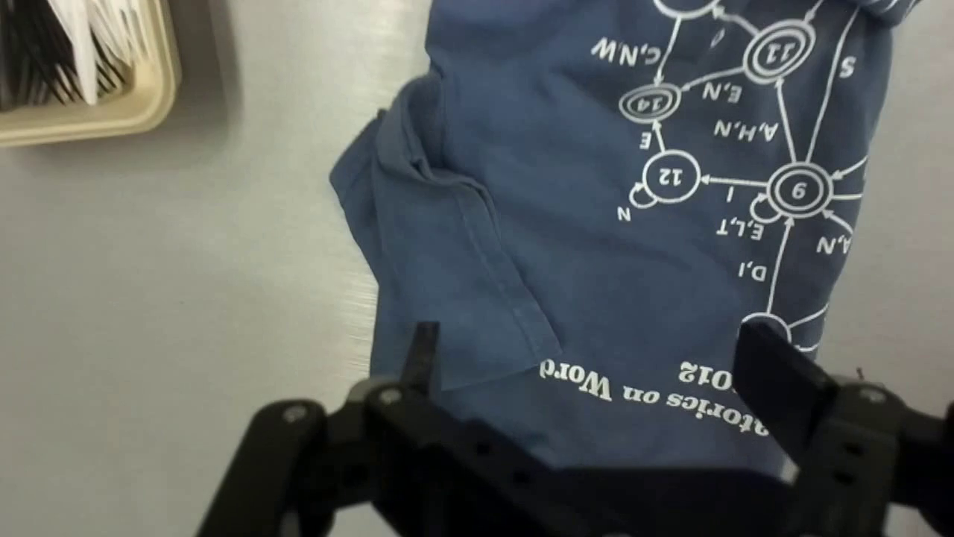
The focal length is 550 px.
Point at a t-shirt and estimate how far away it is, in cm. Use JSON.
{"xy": [601, 183], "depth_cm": 27.0}
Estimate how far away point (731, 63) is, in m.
0.228
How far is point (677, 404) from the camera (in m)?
0.315
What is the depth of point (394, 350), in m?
0.340
